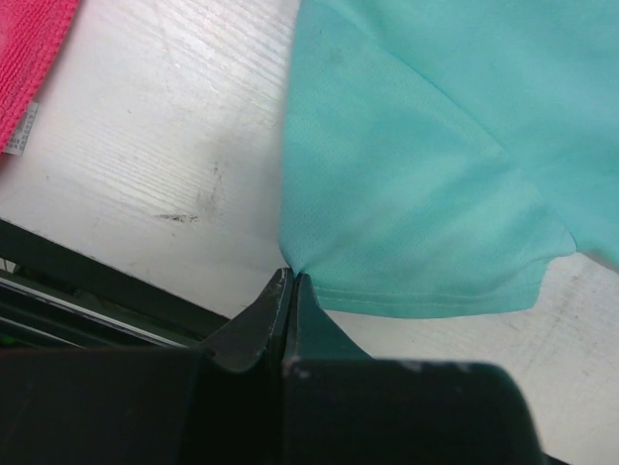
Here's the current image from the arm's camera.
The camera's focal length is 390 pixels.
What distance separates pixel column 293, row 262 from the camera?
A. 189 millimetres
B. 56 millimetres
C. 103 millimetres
A
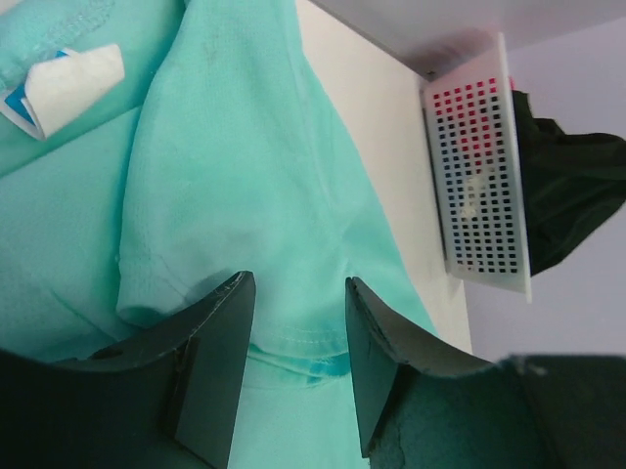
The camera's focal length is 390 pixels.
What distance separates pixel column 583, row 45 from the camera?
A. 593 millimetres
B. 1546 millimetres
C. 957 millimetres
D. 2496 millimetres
A
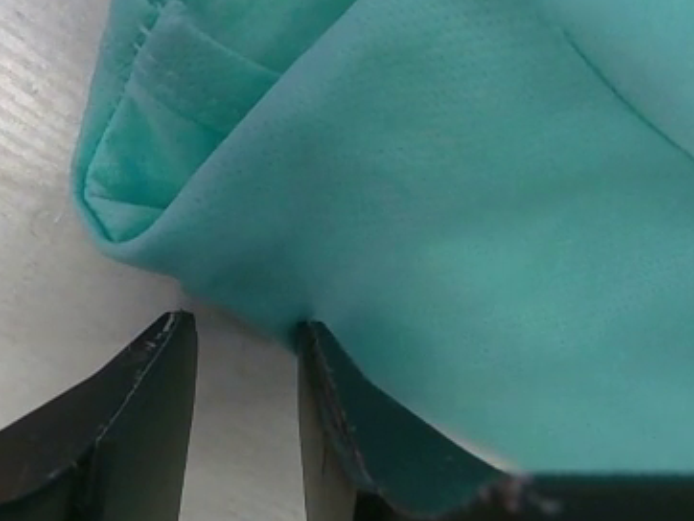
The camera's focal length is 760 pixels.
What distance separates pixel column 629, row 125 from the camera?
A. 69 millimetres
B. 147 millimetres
B
